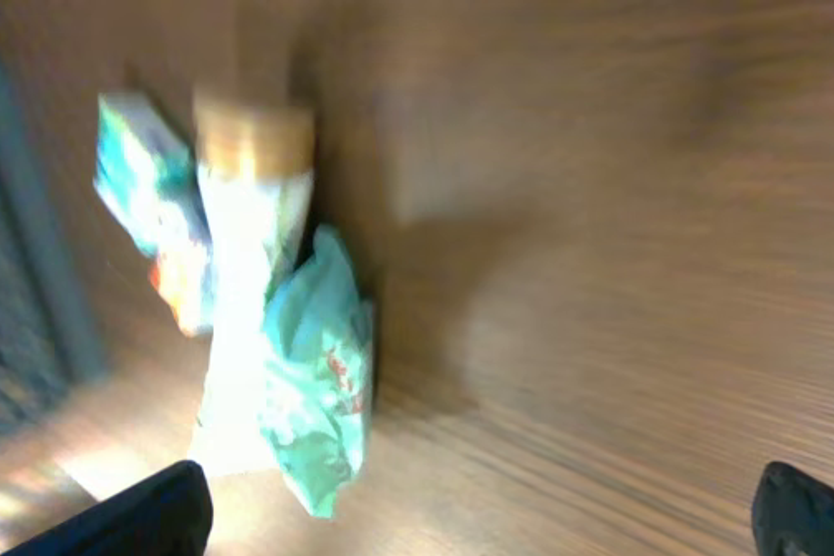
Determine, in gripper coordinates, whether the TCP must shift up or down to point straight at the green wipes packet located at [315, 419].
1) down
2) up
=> 1
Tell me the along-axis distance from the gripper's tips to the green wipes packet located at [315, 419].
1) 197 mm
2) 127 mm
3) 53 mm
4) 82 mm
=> 2
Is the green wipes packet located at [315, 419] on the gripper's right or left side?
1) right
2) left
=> 2
